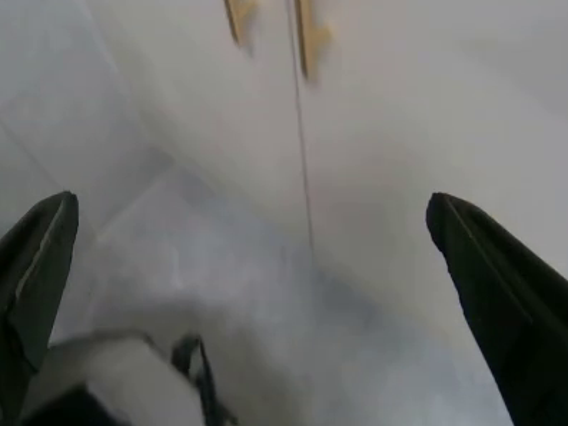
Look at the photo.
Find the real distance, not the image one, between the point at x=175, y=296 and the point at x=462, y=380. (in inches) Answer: about 21.0 inches
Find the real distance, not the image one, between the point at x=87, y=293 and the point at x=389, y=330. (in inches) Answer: about 23.6 inches
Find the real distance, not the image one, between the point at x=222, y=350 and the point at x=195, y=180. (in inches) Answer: about 14.9 inches
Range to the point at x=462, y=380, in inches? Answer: about 32.4 inches
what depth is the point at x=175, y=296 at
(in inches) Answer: about 36.0 inches
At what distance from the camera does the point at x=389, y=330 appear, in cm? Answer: about 87.0 centimetres
